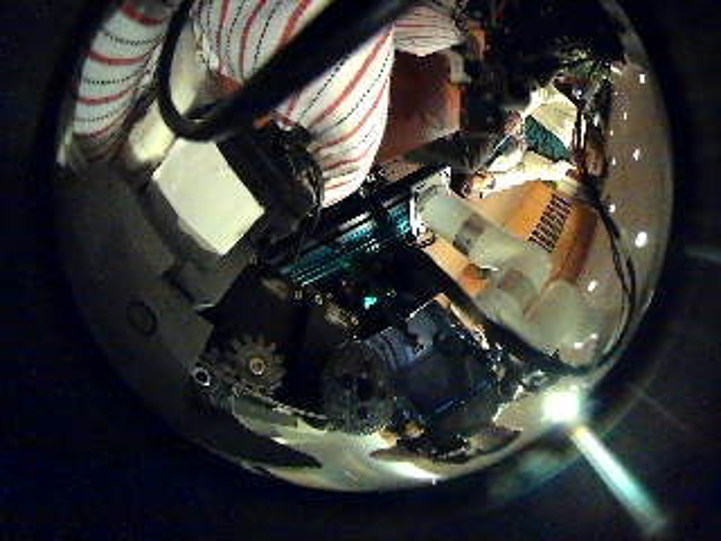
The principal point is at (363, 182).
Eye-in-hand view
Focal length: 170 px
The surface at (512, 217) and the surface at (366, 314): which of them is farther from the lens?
The surface at (512, 217).

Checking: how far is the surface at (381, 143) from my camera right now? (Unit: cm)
Around 23.0 centimetres.

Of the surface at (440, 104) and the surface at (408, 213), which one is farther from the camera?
The surface at (408, 213).

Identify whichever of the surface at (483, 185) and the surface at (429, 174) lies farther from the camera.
The surface at (483, 185).

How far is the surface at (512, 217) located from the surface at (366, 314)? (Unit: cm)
Around 532.0 centimetres.

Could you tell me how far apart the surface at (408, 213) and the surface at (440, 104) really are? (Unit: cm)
Around 25.8 centimetres.

